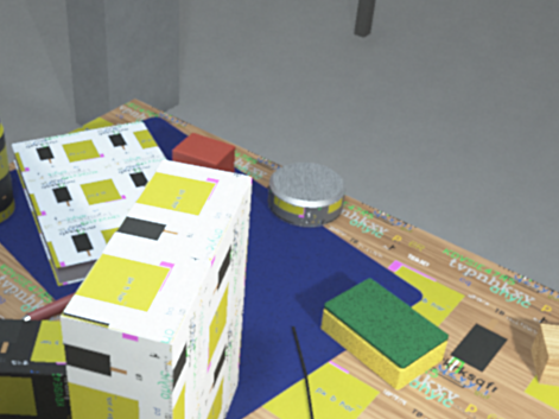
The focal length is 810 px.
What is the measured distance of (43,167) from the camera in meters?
0.91

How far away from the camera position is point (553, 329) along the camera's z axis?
755mm

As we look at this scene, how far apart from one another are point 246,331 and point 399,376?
146mm

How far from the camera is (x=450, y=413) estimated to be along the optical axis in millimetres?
708

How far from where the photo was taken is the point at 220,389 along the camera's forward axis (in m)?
0.63

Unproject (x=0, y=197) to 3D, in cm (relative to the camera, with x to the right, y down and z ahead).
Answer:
(-29.7, -1.3, 84.0)

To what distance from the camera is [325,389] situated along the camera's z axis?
0.72m

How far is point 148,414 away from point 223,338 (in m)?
0.12

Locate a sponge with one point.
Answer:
(383, 332)

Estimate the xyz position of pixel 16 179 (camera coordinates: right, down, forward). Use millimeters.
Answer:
(-310, -35, 930)

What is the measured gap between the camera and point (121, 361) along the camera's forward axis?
0.46 metres

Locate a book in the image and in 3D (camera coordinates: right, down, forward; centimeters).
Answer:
(84,190), at (-21.5, -2.1, 88.2)

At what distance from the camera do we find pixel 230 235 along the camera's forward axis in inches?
21.48

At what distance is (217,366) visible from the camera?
595mm
